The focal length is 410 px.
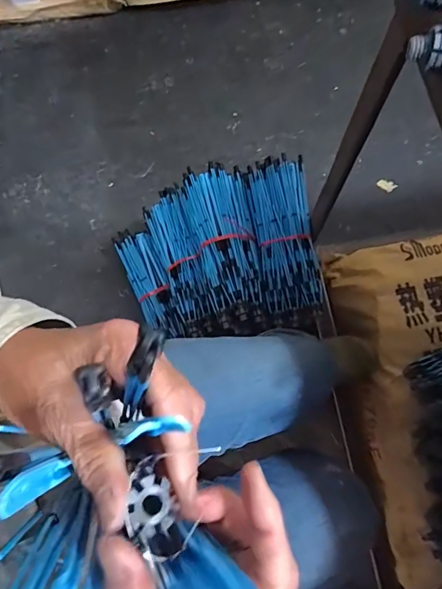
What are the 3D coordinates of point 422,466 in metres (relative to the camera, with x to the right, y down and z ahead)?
(0.365, 0.312, 0.747)

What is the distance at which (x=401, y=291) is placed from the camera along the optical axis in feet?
2.68

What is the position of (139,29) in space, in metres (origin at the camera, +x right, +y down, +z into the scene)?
(-0.237, -0.775, 1.203)

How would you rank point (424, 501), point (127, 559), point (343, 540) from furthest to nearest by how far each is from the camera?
point (424, 501) > point (343, 540) > point (127, 559)

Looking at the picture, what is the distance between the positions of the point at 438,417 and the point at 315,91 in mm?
902

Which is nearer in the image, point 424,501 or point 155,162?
point 424,501

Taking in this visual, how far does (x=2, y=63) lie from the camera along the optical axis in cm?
121.5

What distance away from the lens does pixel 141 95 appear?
1.17 m

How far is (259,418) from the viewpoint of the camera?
17.09 inches

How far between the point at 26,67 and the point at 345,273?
43.19 inches

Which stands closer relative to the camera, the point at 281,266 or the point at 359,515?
the point at 359,515

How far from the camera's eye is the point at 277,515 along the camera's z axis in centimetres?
16.8

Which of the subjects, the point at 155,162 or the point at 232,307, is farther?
the point at 155,162

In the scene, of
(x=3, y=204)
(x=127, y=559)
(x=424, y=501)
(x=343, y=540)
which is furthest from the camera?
(x=3, y=204)

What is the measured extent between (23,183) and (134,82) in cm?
42.3

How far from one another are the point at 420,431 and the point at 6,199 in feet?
3.66

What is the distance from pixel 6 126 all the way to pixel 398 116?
108.2 centimetres

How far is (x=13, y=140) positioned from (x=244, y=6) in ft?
2.55

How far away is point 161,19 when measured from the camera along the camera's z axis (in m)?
1.21

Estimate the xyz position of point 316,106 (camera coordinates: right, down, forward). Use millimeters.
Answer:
(262, -514, 1123)

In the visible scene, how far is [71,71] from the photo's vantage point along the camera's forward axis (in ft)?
3.91

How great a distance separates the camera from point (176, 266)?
844 mm

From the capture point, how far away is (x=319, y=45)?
117.5 centimetres
